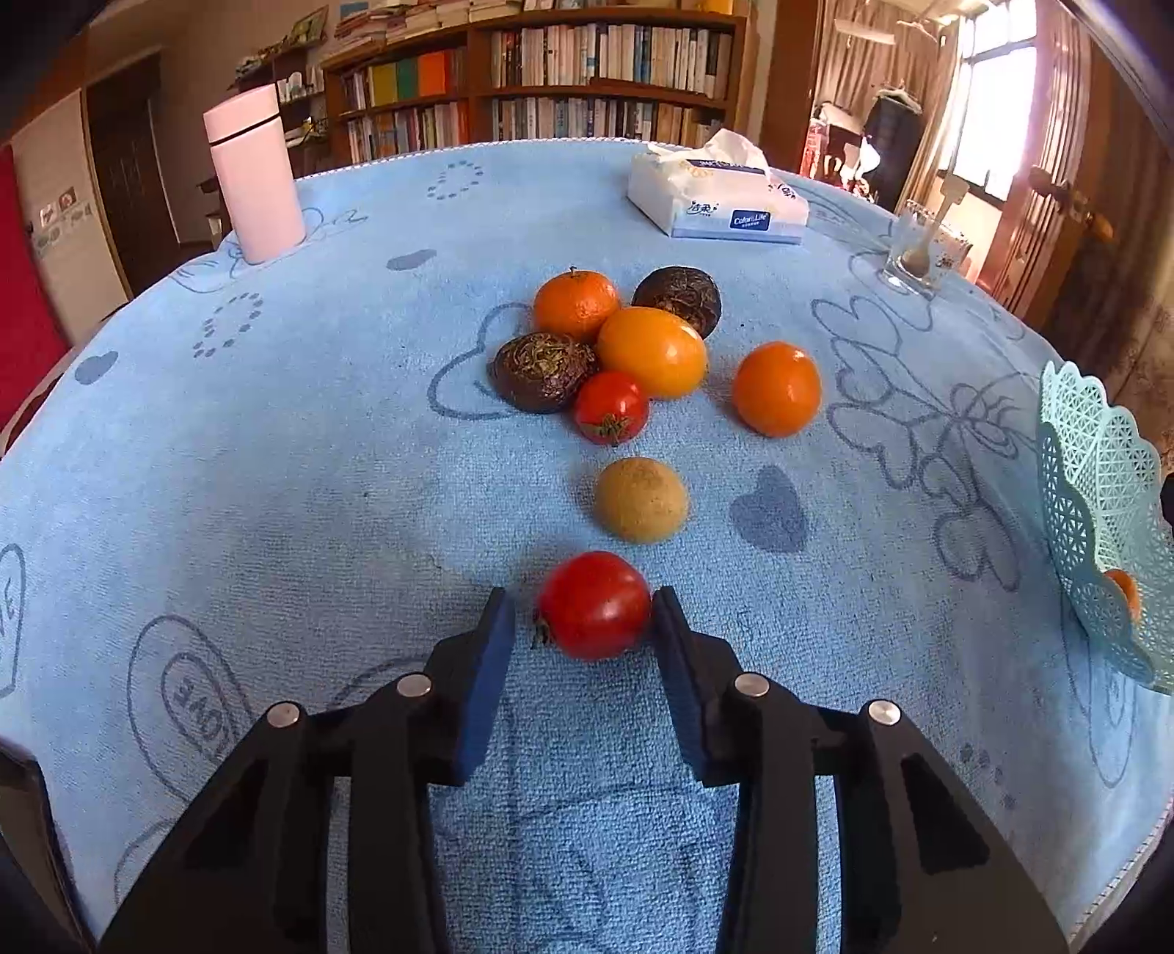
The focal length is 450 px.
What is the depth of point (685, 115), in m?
0.87
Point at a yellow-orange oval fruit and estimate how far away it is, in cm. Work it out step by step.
Pixel: (651, 351)
Edges: (606, 320), (703, 382)
Size in the image = sqrt((703 - 606)**2 + (382 - 320)**2) = 115 px
Actual size ~ 4.5 cm
Distance from the camera = focal length * actual size / size in the image = 450 * 4.5 / 115 = 17.6 cm
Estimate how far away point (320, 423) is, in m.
0.17
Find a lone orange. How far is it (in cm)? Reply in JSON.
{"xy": [776, 387], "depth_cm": 15.7}
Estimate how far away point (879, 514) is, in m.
0.15
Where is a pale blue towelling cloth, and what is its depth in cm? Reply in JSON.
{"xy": [294, 456], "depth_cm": 15.4}
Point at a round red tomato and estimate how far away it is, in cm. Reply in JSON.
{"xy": [595, 615], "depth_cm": 10.6}
